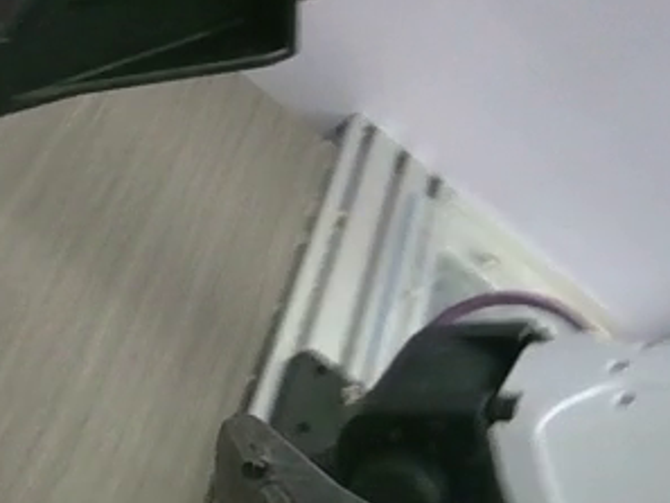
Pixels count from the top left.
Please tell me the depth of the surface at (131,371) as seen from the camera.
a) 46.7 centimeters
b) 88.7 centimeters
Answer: a) 46.7 centimeters
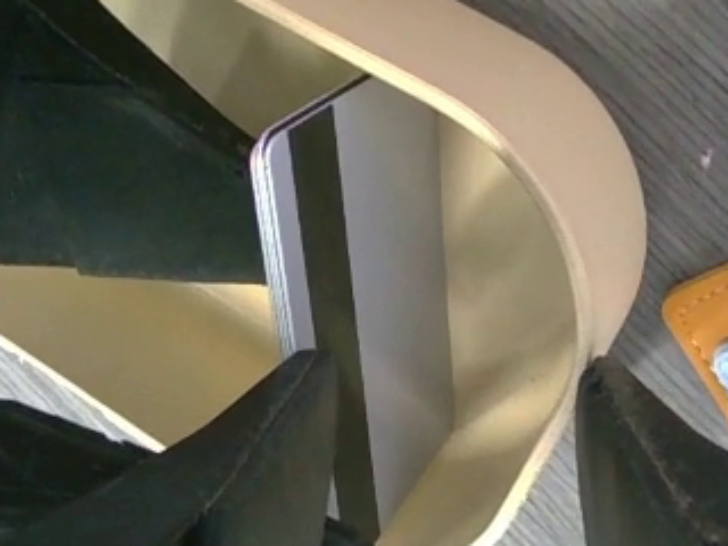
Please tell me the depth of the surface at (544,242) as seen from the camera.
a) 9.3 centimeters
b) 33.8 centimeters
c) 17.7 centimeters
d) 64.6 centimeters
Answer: c) 17.7 centimeters
